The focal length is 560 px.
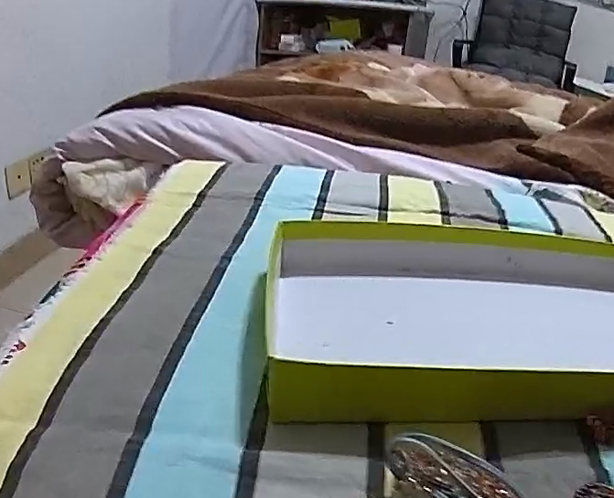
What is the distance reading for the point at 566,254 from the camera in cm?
36.5

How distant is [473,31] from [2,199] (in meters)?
2.193

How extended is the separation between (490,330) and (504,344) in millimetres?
13

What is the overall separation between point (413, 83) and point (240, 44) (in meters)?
1.379

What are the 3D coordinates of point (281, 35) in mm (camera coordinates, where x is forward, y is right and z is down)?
(2582, -151, -1041)

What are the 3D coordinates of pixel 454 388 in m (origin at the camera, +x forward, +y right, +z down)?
(0.227, 0.062, 0.059)

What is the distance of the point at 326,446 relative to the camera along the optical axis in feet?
0.734

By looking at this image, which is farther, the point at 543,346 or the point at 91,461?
the point at 543,346

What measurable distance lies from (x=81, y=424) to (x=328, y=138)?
1.864 ft

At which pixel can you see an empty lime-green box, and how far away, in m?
(499, 394), 0.230 m

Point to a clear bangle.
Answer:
[453, 481]

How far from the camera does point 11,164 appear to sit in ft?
4.432

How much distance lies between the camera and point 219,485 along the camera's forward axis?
0.666 feet

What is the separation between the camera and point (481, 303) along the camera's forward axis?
333 mm

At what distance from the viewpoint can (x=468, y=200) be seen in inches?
19.26

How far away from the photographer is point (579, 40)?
2387 mm

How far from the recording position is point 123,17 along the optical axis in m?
1.651

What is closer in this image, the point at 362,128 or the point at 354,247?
the point at 354,247

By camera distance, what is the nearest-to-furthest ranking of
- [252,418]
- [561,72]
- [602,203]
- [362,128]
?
1. [252,418]
2. [602,203]
3. [362,128]
4. [561,72]

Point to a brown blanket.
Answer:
[590,147]
